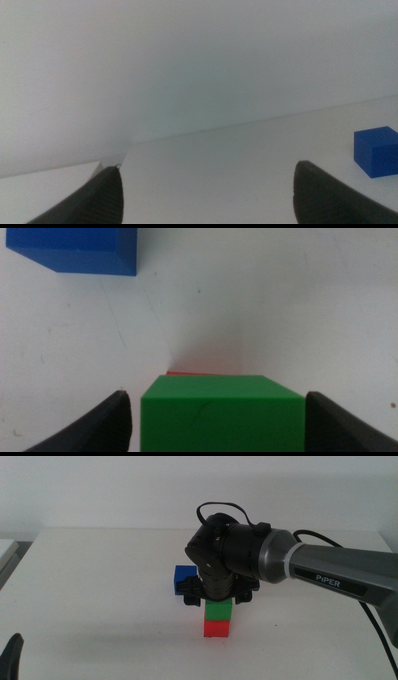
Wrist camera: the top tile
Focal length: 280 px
Q: For alignment with the blue cube near (376, 151), what lateral step should the arm take?
A: That's 23.4 centimeters to the right.
Q: Would moving the gripper 35 centimeters in its pointing direction leave it still before the blue cube near (376, 151)?
A: No
